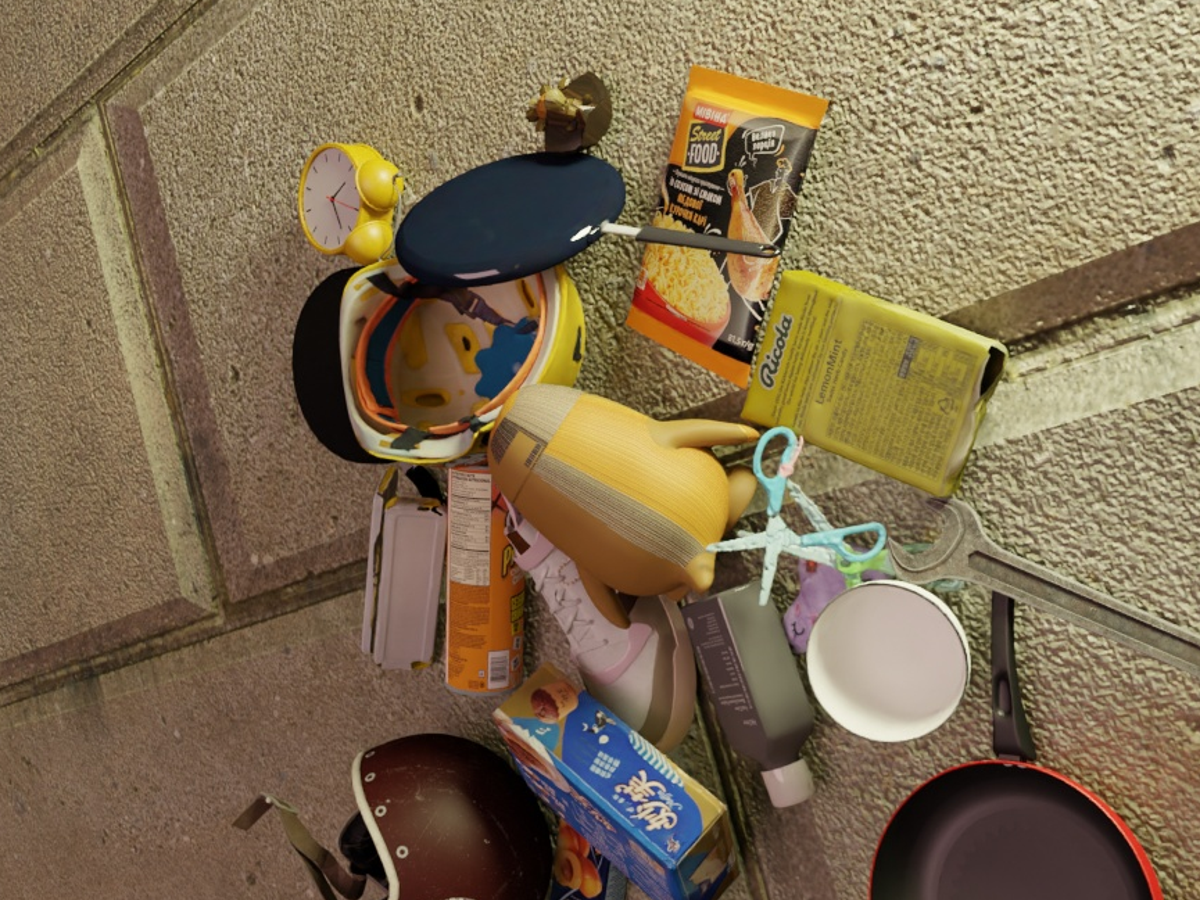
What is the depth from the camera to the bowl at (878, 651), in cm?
91.0
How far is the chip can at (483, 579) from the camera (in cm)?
119.0
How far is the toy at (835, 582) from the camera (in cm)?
98.3
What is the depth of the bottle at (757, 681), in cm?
101.4
